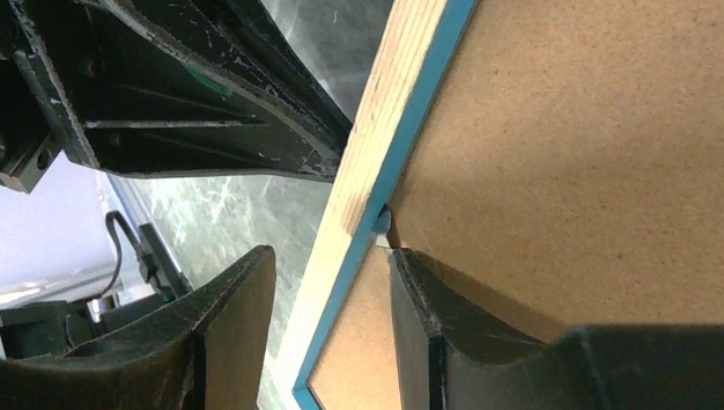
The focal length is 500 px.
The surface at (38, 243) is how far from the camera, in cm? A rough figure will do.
Approximately 67 cm.

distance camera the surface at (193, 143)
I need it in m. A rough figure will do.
I'd estimate 0.16 m.

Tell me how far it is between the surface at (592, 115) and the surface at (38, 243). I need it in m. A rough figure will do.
Roughly 0.75 m.

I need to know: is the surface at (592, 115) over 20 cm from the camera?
no

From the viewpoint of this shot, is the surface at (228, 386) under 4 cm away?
no

